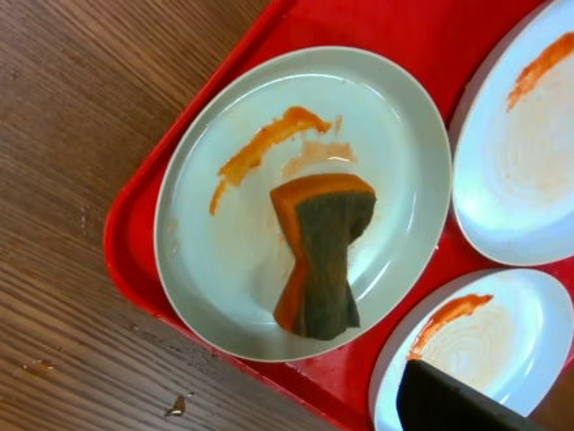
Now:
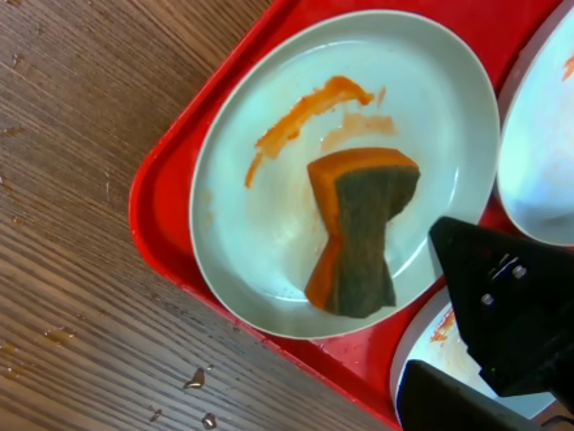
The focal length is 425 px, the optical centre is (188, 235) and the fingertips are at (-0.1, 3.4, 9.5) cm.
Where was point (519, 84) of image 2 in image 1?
[467, 114]
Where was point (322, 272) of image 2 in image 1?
[290, 295]
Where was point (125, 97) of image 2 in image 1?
[98, 136]
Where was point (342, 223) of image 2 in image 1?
[305, 247]
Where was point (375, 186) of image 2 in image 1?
[333, 211]
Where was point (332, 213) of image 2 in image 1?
[295, 238]
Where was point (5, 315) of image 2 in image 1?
out of view
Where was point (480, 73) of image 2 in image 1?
[429, 105]
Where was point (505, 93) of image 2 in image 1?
[455, 122]
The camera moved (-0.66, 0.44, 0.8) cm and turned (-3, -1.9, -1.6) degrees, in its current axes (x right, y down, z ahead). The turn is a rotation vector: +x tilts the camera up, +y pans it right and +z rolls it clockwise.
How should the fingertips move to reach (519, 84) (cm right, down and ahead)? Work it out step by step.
In image 1: (467, 114)
Lens distortion: small
Without the rotation = (467, 114) rotated by (3, 1.9, 1.6) degrees = (496, 95)
Shift in x = 496 - 519 = -23 px
Pixels from centre = 496 - 188 = 308 px
Depth = (focal length × move right - pixels from centre × move ahead) / shift = (425 × (-0.66) - 308 × 0.8) / (-23) = (-280.5 - 246.4) / (-23) = -526.9 / (-23) = 22.9 cm
Right of the camera ≈ 18.1 cm
Down from the camera ≈ -8.2 cm
Offset = (right, down, depth) - fingertips = (18.1, -8.2, 22.9) - (-0.1, 3.4, 9.5) = (18.2, -11.6, 13.4) cm
If I closed now, would that point be between the fingertips? no
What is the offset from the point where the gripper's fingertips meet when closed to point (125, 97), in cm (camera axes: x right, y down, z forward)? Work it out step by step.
In image 1: (98, 136)
Lens distortion: small
Without the rotation = (98, 136) rotated by (3, 1.9, 1.6) degrees = (115, 111)
Shift in y = 111 - 97 = 14 px
Pixels from centre = 111 - 235 = -124 px
Depth = (focal length × move down - pixels from centre × move ahead) / shift = (425 × 0.44 - (-124) × 0.8) / 14 = (187 - (-99.2)) / 14 = 286.2 / 14 = 20.4 cm
Right of the camera = (x - centre x) × depth / focal length = (125 - 188) × 20.4 / 425 = -3.0 cm
Down from the camera = (y - centre y) × depth / focal length = (97 - 235) × 20.4 / 425 = -6.6 cm
Offset = (right, down, depth) - fingertips = (-3.0, -6.6, 20.4) - (-0.1, 3.4, 9.5) = (-2.9, -10.0, 10.9) cm
If I closed now, would that point be between the fingertips? no
